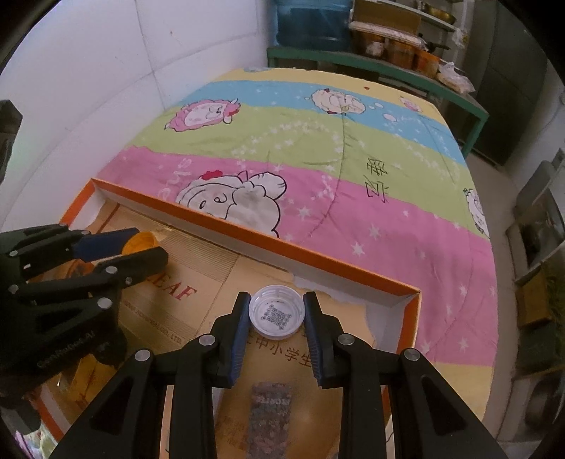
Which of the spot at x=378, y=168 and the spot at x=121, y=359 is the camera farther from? The spot at x=378, y=168
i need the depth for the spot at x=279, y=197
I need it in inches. 6.8in
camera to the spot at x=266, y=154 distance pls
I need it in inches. 8.0in
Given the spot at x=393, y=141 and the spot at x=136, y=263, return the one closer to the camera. The spot at x=136, y=263
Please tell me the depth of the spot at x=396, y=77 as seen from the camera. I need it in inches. 18.3in
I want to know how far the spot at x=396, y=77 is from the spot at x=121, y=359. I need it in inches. 33.2in
